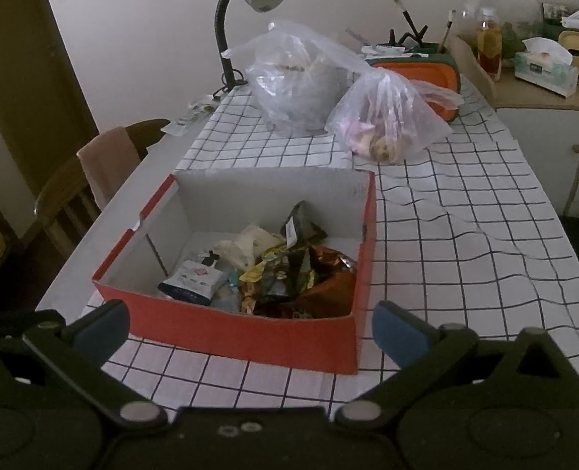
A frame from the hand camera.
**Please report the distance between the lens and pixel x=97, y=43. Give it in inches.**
Roughly 40.0 in

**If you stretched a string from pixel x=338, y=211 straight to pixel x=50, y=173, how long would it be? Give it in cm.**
Roughly 236.6 cm

